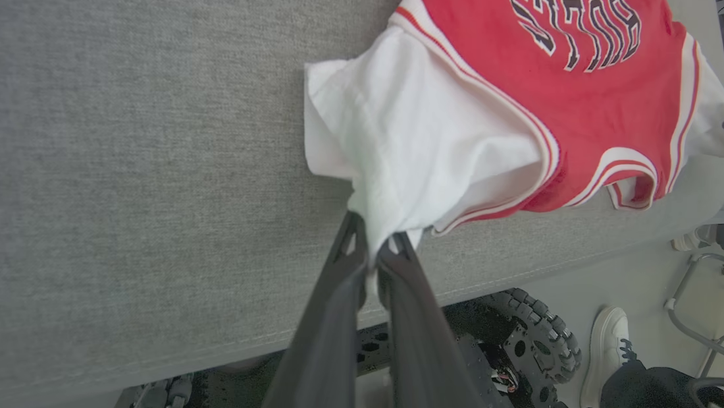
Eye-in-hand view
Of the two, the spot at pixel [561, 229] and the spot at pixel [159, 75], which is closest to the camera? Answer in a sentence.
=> That's the spot at pixel [159, 75].
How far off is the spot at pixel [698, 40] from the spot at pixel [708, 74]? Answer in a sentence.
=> My estimate is 4.8 in.
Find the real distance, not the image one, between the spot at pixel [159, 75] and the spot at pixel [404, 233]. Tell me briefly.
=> Straight line: 4.3 in.
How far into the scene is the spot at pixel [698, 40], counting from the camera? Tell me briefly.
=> Maybe 14.0 in.
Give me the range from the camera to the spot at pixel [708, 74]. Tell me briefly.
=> Close to 11.2 in.
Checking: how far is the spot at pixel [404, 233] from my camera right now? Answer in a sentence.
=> Its depth is about 3.6 in.
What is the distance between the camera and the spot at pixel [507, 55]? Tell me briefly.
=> 7.3 in or so.
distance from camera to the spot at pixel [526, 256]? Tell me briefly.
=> About 9.3 in.
